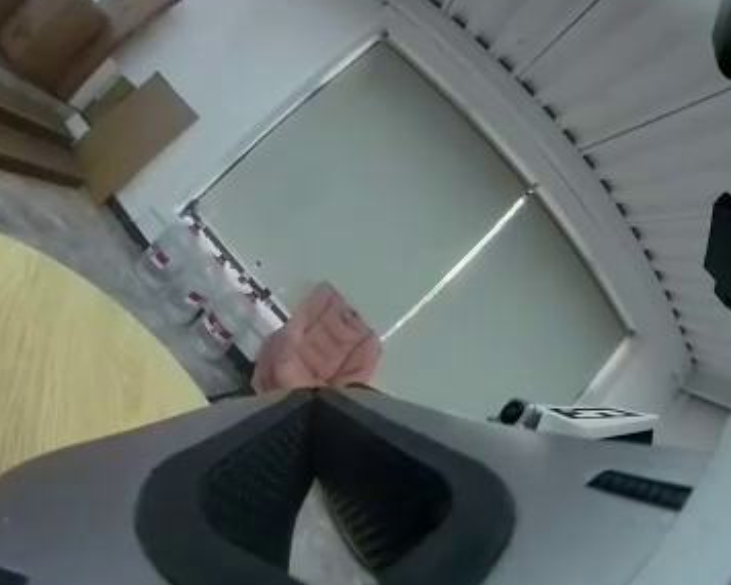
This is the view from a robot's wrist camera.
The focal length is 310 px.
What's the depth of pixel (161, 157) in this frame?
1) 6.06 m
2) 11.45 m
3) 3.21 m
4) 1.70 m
4) 1.70 m
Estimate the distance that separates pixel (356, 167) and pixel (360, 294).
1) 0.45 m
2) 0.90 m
2) 0.90 m
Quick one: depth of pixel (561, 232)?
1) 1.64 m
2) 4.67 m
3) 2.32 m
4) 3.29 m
3) 2.32 m
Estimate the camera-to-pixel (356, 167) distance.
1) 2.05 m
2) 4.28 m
1) 2.05 m
